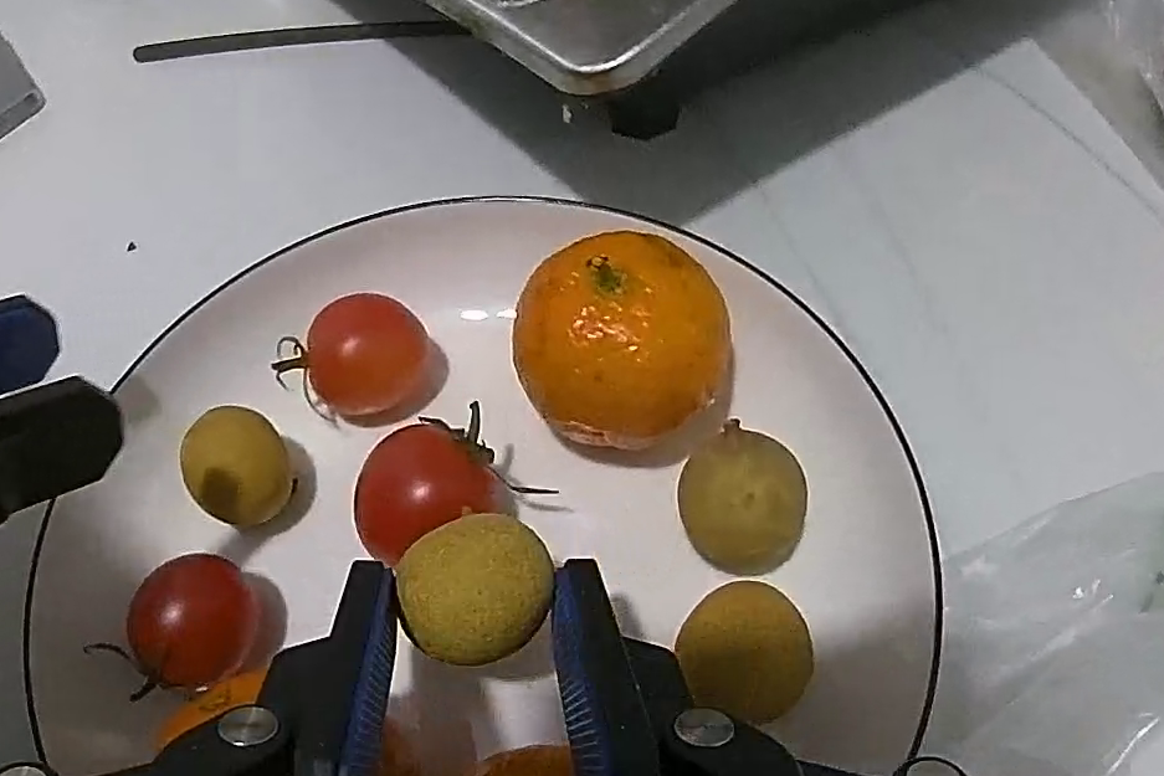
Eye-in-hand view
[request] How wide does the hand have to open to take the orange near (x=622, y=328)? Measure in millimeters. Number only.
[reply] 43
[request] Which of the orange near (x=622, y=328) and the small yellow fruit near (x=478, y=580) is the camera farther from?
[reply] orange
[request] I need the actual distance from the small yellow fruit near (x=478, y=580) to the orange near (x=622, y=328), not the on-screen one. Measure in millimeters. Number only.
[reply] 54
